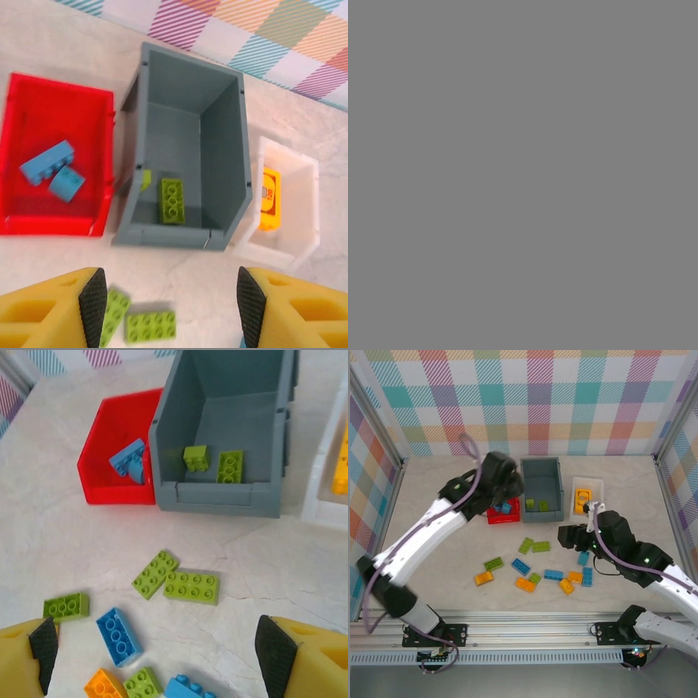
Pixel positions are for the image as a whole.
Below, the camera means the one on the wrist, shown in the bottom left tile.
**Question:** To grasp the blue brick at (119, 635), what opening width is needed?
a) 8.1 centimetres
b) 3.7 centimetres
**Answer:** b

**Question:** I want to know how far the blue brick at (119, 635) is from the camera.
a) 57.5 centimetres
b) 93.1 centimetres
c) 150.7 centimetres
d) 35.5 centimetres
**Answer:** d

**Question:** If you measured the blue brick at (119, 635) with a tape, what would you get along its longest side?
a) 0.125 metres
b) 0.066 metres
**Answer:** b

